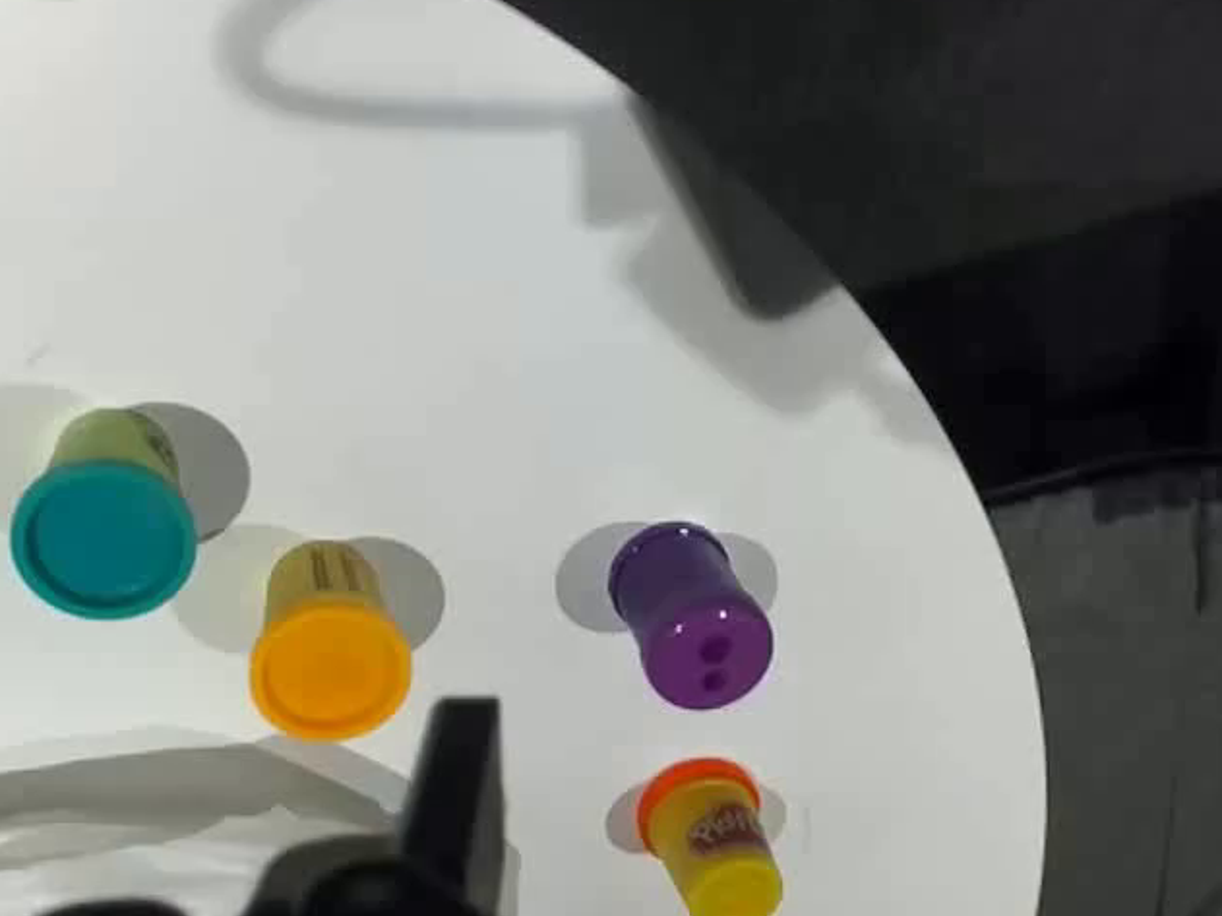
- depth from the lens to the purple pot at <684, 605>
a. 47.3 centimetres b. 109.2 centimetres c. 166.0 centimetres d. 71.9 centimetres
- a.
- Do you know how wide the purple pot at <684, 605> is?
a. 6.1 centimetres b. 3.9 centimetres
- b.
